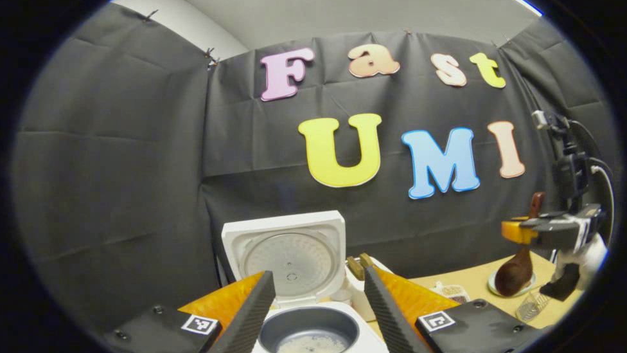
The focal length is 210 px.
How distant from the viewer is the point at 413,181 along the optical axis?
2.524 feet

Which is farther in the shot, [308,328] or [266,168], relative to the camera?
[266,168]

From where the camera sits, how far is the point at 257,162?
2.926 feet

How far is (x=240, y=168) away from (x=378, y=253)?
28.97 inches

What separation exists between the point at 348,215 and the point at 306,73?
792 mm

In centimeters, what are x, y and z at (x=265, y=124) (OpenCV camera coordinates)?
(-22.3, -27.5, 90.8)

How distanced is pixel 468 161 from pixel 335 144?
60.2 centimetres

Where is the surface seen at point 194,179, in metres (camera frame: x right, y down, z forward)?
(-0.567, 0.013, 0.864)

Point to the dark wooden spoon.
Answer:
[512,273]

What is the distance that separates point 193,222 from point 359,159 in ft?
2.654

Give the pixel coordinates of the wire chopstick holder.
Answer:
[527, 308]

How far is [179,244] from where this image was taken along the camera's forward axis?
2.291ft

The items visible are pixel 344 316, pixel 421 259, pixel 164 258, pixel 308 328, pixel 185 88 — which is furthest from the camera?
pixel 185 88

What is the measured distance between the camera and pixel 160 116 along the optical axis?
2.225 ft

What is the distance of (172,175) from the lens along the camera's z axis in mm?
736

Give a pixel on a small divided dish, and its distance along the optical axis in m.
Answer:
(450, 292), 0.465 m

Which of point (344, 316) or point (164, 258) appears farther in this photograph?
point (164, 258)

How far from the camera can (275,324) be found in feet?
1.228

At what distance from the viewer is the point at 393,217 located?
2.526 ft

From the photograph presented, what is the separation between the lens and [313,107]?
0.884m
